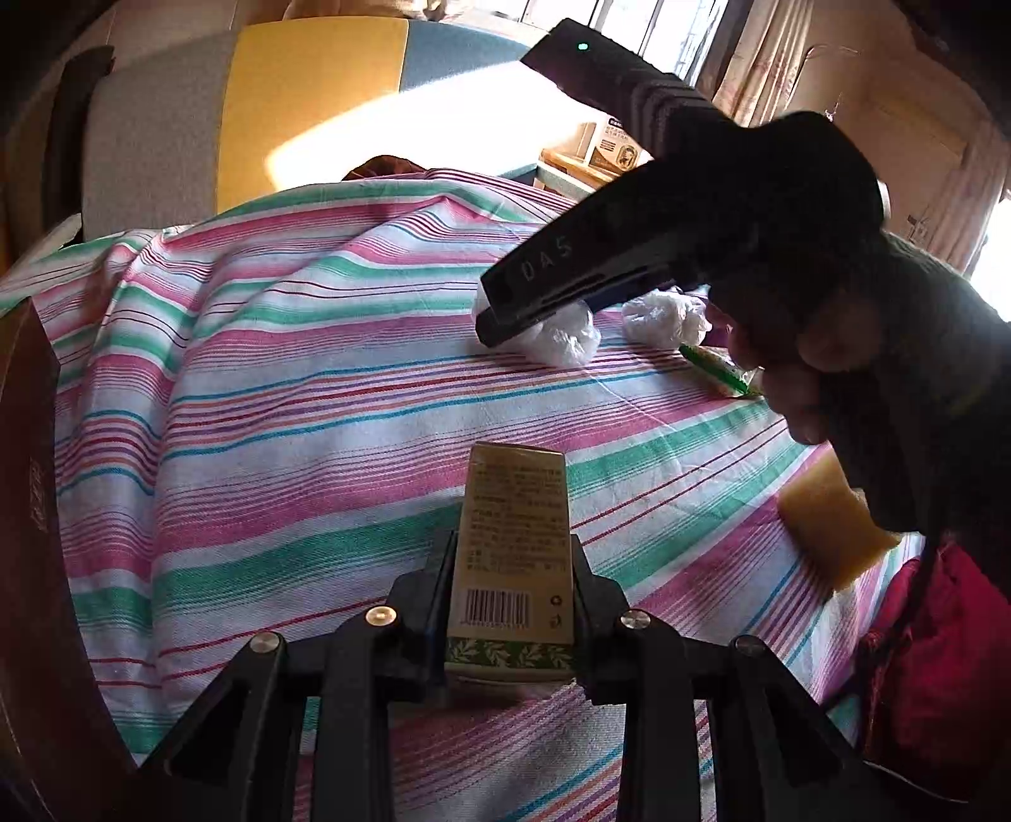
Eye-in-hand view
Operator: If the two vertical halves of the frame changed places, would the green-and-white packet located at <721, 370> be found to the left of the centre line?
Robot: Yes.
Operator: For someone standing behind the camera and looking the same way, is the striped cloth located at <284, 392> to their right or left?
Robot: Left.
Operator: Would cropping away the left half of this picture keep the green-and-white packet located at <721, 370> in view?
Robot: Yes.
